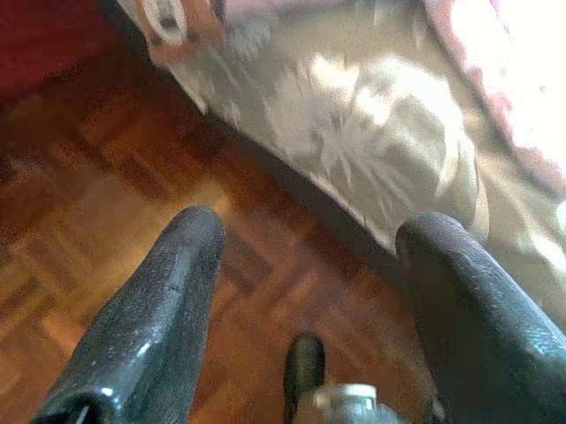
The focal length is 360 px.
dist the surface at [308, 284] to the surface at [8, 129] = 790 mm
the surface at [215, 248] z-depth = 88 mm
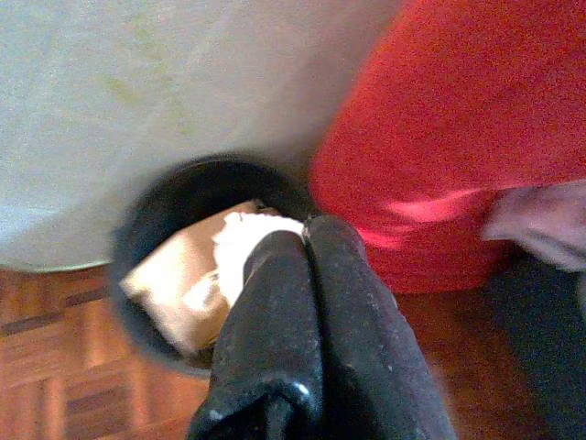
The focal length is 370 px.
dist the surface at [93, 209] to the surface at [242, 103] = 337 mm
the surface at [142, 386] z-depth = 708 mm
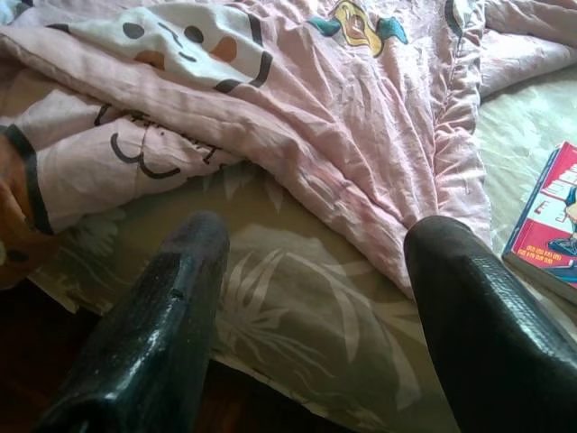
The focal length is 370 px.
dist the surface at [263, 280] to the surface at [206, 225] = 214 mm
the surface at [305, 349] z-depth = 313 mm
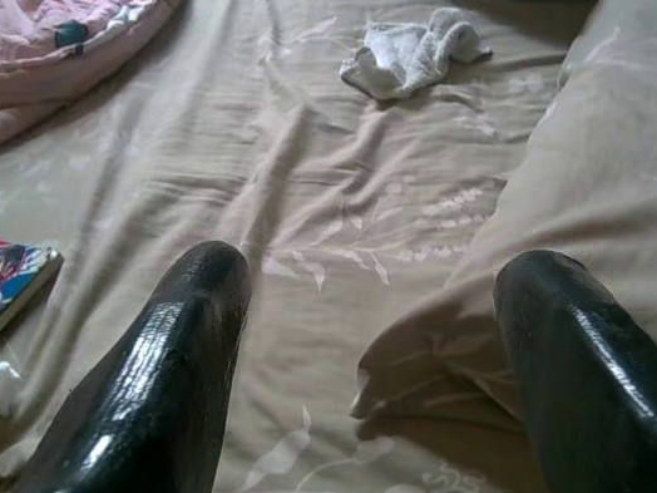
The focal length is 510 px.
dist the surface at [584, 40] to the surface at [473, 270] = 368 mm
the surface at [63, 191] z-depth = 567 mm
